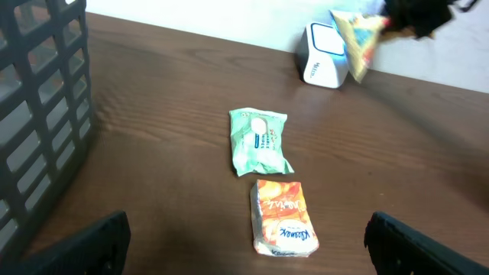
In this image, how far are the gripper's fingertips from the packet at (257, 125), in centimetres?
approximately 22.7 centimetres
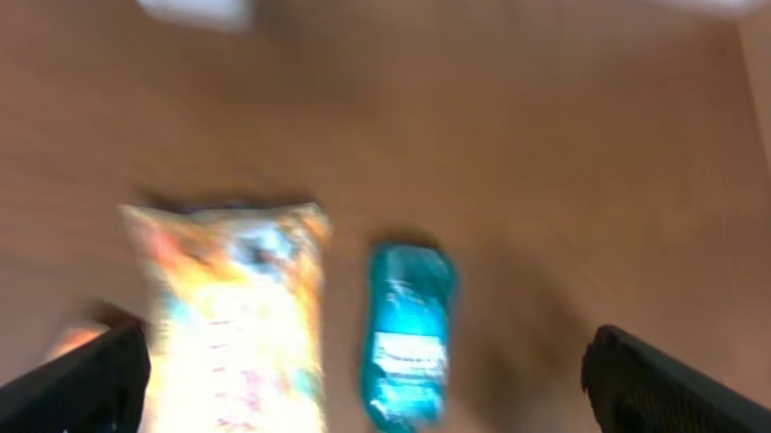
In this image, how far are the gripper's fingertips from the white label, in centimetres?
approximately 29.3 centimetres
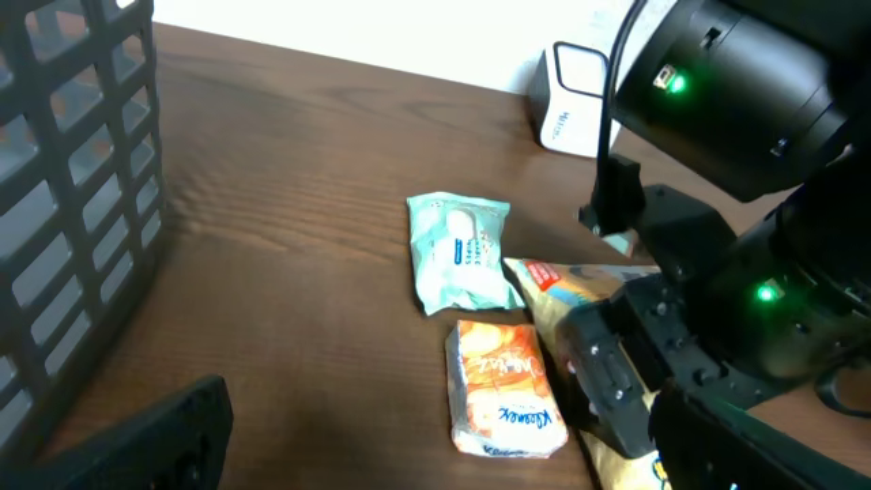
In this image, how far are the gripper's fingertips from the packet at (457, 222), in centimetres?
approximately 22.9 centimetres
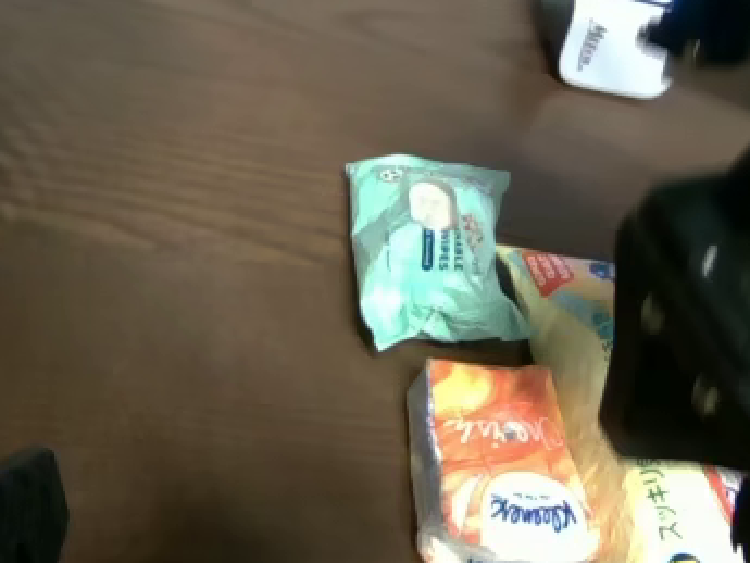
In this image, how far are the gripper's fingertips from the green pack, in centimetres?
approximately 19.9 centimetres
